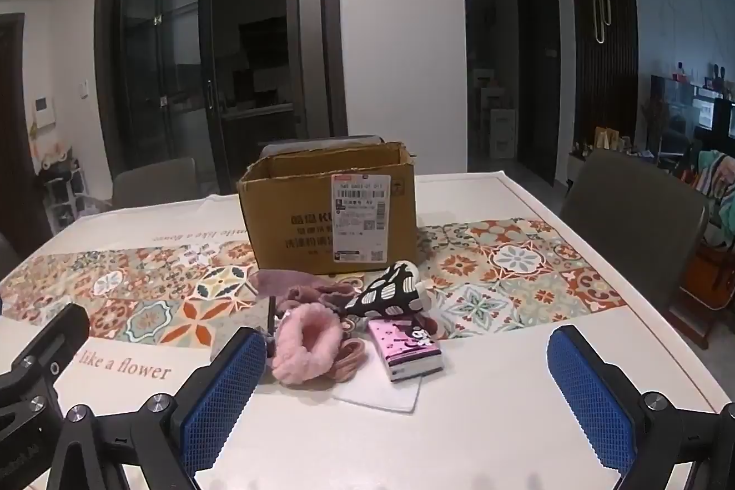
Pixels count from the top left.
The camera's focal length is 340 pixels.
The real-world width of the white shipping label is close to 7.2cm.
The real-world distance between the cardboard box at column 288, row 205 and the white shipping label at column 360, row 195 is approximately 9.3cm.
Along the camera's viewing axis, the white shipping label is 42.4cm out.
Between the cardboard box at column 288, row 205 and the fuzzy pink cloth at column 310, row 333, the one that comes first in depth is the fuzzy pink cloth.
